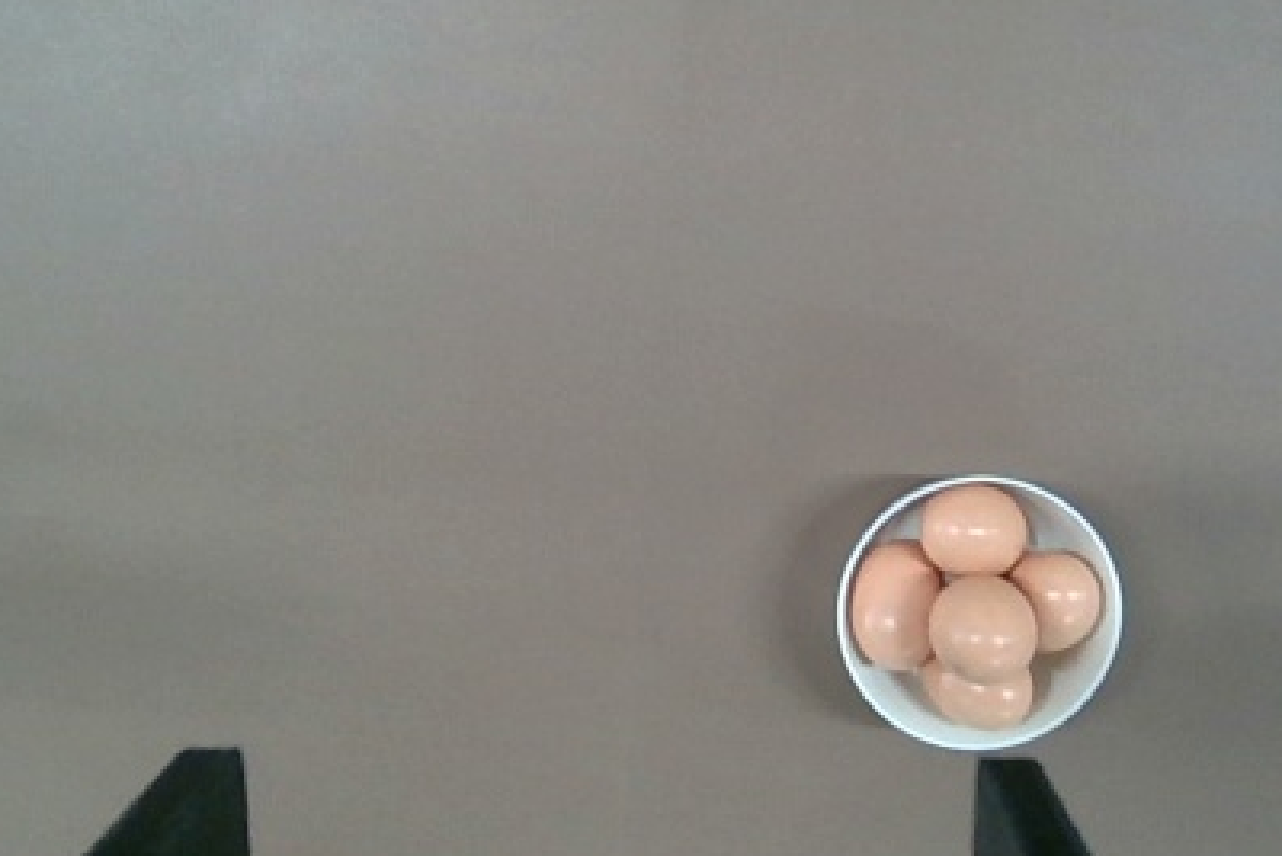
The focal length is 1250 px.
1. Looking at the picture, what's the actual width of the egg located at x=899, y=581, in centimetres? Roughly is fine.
3 cm
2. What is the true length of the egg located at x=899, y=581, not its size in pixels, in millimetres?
50 mm
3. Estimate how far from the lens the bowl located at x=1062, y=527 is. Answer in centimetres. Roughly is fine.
53 cm
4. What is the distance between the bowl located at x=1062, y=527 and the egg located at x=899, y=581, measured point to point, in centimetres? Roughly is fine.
8 cm
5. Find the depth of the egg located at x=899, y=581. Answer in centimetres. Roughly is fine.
52 cm
